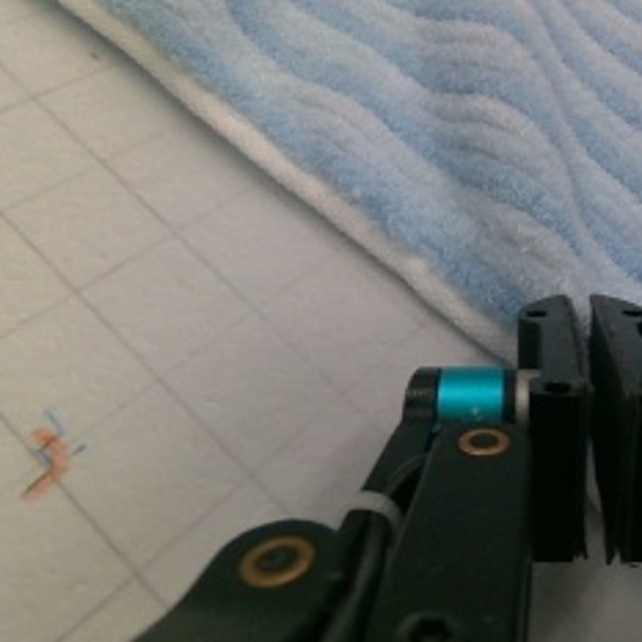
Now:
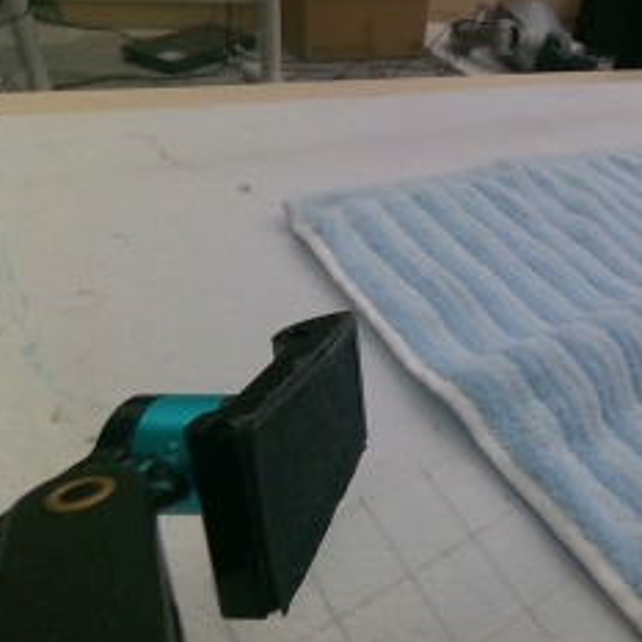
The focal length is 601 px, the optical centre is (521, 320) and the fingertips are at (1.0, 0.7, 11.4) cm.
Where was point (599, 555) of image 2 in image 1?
[221, 104]
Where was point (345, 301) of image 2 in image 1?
out of view
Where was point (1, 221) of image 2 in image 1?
out of view
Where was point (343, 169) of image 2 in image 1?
out of view
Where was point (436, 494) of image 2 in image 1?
out of view
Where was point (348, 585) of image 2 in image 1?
out of view
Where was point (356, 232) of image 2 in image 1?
out of view
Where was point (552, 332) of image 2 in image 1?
out of view
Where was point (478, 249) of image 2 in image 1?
out of view
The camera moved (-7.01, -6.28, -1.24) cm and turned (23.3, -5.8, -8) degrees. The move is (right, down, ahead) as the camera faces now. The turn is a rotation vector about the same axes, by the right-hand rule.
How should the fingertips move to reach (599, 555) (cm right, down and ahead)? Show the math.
Same point in image 1: (221, 104)
Lens distortion: small
Without the rotation = (221, 104) rotated by (-23.3, 5.8, 8) degrees = (324, 329)
Shift in x = 324 - 599 = -275 px
Pixels from centre = 324 - 521 = -197 px
Depth = (focal length * move right - pixels from centre * move ahead) / shift = (601 * (-7.01) - (-197) * (-1.24)) / (-275) = (-4213.01 - 244.28) / (-275) = -4457.29 / (-275) = 16.2 cm
Right of the camera = (x - centre x) * depth / focal length = (599 - 521) * 16.2 / 601 = 2.1 cm
Down from the camera = (y - centre y) * depth / focal length = (555 - 320) * 16.2 / 601 = 6.3 cm
From the fingertips = (right, down, depth) - fingertips = (2.1, 6.3, 16.2) - (1.0, 0.7, 11.4) = (1.1, 5.6, 4.8) cm
Between the fingers? no
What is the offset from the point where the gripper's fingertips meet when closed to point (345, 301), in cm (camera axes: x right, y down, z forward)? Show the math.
Same point in image 1: out of view, so can't triangulate
Depth ≈ 22.6 cm
Right of the camera = (x - centre x) * depth / focal length = (345 - 521) * 22.6 / 601 = -6.6 cm
Down from the camera = (y - centre y) * depth / focal length = (301 - 320) * 22.6 / 601 = -0.7 cm
From the fingertips = (right, down, depth) - fingertips = (-6.6, -0.7, 22.6) - (1.0, 0.7, 11.4) = (-7.6, -1.4, 11.2) cm
Between the fingers? no
